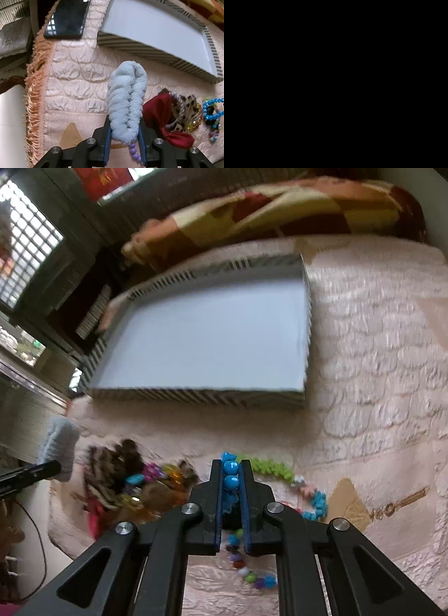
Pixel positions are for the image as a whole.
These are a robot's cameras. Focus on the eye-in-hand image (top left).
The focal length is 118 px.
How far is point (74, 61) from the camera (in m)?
0.166
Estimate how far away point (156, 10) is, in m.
0.266
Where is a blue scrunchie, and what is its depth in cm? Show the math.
Position in the image: (127, 100)
Edge pixels: (106, 99), (142, 105)
Apparent size = √((142 − 106)² + (105 − 99)²) = 36 px
Actual size ≈ 3.5 cm
Distance = focal length × actual size ÷ apparent size = 118 × 3.5 ÷ 36 = 11.5 cm
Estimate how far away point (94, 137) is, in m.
0.086
